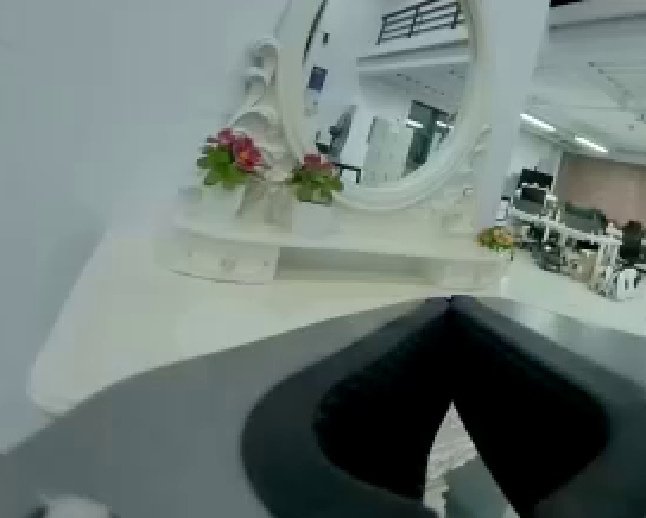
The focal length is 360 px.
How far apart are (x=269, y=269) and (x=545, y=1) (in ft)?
3.439

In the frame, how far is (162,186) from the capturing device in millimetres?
677

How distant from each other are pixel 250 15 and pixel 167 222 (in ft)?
1.344

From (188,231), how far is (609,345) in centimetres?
57.4

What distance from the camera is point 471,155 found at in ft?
2.607

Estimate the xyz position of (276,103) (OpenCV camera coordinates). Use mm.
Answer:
(-97, -273, 635)

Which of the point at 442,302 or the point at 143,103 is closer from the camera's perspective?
the point at 442,302

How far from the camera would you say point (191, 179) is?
0.685 m

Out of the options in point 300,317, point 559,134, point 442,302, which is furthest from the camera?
point 559,134

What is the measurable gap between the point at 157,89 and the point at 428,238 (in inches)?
25.54

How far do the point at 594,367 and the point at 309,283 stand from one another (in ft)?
2.113

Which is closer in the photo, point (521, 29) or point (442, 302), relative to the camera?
point (442, 302)

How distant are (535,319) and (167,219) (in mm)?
706

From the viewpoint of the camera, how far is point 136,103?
0.608m

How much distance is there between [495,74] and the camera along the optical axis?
0.730 meters

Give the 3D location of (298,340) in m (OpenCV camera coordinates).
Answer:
(-0.006, 0.020, 0.095)

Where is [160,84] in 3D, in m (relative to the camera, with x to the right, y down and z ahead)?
(-0.307, -0.281, 0.604)

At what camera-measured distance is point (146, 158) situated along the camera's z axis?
2.135ft

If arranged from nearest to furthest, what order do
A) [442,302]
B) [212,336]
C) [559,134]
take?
[442,302]
[212,336]
[559,134]

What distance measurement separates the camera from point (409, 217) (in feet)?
2.662

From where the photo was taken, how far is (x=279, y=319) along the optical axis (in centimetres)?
57.6

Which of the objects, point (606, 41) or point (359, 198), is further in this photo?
point (606, 41)

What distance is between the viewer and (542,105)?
327.7 centimetres
